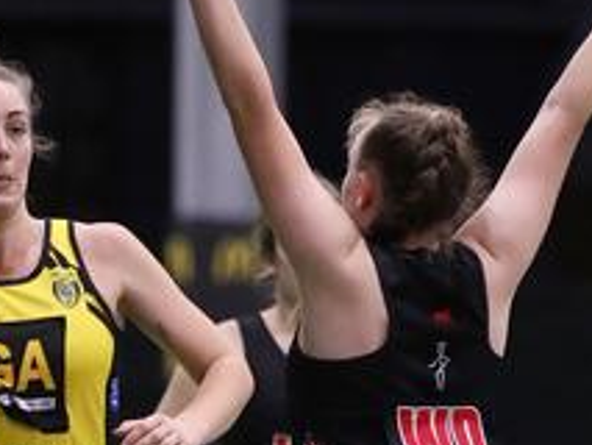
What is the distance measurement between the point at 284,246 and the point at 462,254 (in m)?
0.48

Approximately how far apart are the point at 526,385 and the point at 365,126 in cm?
5179

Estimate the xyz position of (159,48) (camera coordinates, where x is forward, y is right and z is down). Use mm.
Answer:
(69139, -1341, -1711)

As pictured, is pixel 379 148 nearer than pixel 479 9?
Yes

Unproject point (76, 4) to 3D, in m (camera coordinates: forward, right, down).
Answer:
(67.93, -2.13, -2.11)

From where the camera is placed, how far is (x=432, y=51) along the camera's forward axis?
68.7 meters

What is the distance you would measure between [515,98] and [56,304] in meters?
54.8

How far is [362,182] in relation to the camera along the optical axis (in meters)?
12.9

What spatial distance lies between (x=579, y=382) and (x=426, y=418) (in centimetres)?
5209

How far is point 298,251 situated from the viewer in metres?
12.6

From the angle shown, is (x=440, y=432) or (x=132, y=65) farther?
(x=132, y=65)

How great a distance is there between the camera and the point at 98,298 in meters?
14.2

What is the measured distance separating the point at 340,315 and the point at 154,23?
55.7 metres

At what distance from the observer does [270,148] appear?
12.4 m

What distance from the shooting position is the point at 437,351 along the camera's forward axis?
42.0 ft

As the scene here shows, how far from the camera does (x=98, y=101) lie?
69.6 meters

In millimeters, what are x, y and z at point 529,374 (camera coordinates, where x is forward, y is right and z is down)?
(64819, 2153, 1398)

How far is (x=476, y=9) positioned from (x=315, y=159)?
2.34 meters

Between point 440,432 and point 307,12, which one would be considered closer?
point 440,432

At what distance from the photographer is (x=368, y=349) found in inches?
499

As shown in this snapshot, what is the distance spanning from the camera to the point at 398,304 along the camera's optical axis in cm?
1271
